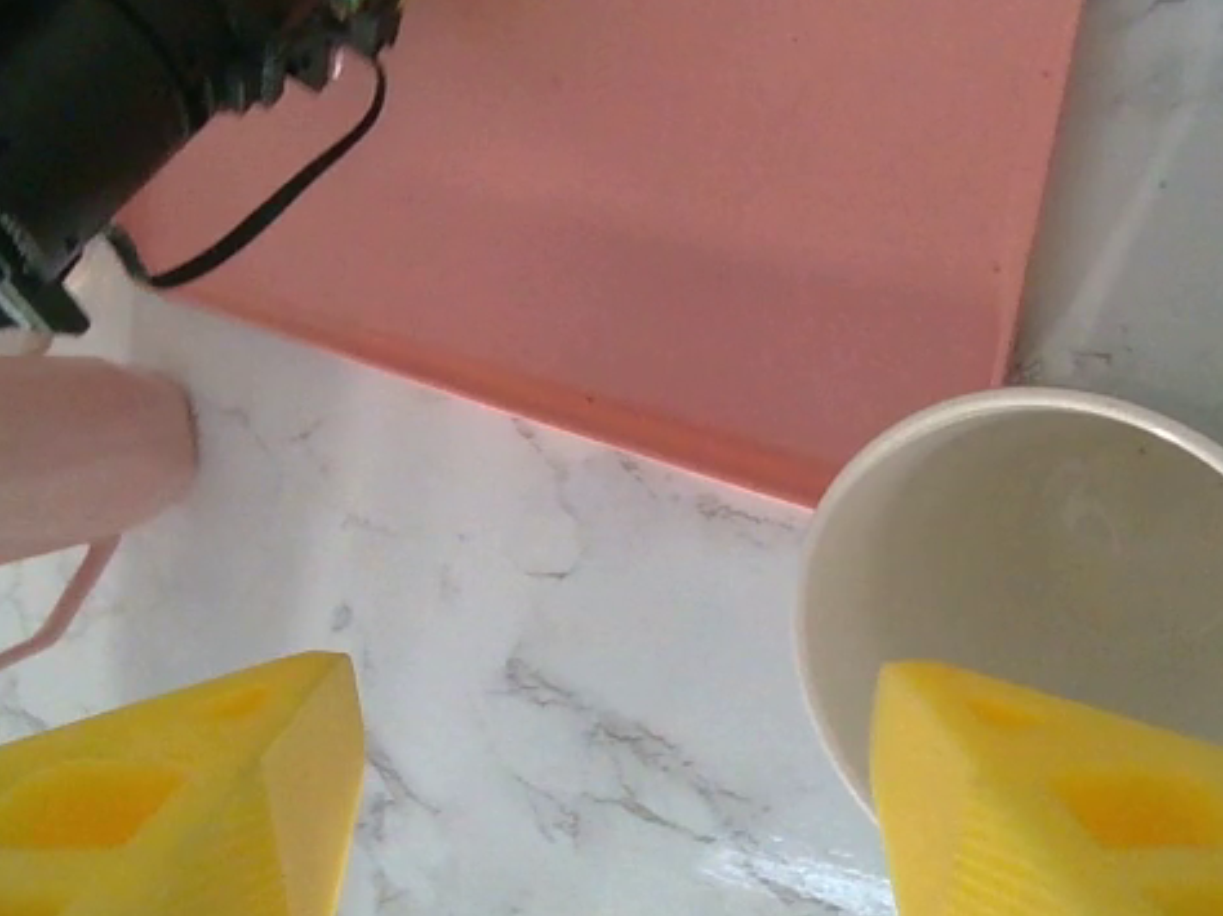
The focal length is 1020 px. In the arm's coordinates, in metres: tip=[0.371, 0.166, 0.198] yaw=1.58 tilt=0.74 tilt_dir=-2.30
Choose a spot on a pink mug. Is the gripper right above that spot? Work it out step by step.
Pink mug: pixel (39, 455)
Where the gripper would land: (1040, 497)
Error right in the picture ≈ -0.331 m
Error up in the picture ≈ -0.005 m (as if seen from straight overhead; perspective puts the point's pixel above the landing spot)
Picture right, in the arm's axes = (cos(yaw), sin(yaw)) = (cos(1.58), sin(1.58)) = (-0.009, 1.000)
Picture up, in the arm's axes = (-sin(yaw), cos(yaw)) = (-1.000, -0.009)
Move = error right × picture right + error up × picture up = -0.331 × (-0.009, 1.000) + (-0.005) × (-1.000, -0.009) = (0.008, -0.331) m
New position = tip + move = (0.371, 0.166) + (0.008, -0.331) = (0.379, -0.165) m
Length of the move = √(0.008² + (-0.331)²) = 0.331 m
Lined up (within 0.02 m)? 0.331 ≥ 0.02, so no
